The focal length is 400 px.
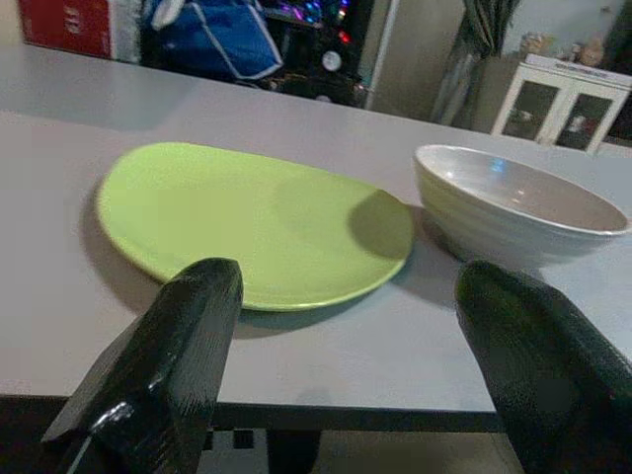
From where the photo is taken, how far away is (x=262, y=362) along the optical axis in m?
0.182

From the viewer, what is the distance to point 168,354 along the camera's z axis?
0.206 ft

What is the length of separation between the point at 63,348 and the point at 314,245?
0.156 meters

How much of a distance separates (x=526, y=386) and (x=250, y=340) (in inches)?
5.53

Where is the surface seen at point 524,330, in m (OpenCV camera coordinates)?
(0.037, 0.017, 0.073)

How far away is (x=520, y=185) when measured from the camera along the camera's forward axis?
36.5 centimetres

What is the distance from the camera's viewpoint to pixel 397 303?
0.243m

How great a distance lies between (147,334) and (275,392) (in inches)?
4.55

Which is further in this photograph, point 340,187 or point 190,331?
point 340,187

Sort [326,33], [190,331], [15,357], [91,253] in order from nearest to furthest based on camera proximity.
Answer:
[190,331], [15,357], [91,253], [326,33]

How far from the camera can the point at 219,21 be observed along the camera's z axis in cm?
82.7

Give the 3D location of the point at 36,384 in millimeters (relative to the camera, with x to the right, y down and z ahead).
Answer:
(-106, 56, 150)

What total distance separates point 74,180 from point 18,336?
0.161 meters

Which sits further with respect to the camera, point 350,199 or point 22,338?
point 350,199

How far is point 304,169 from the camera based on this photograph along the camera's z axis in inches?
15.24

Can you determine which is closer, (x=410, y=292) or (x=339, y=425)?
(x=339, y=425)

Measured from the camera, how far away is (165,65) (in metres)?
0.836

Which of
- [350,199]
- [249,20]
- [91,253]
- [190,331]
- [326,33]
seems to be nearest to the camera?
[190,331]

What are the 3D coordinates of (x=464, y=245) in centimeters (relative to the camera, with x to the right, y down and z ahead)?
(10.2, 0.7, 28.6)

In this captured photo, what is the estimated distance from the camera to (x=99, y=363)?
0.208 feet

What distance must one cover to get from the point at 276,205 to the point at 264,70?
0.663 m

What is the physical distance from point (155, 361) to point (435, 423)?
15.7 centimetres

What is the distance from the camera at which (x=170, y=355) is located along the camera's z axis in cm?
6.3
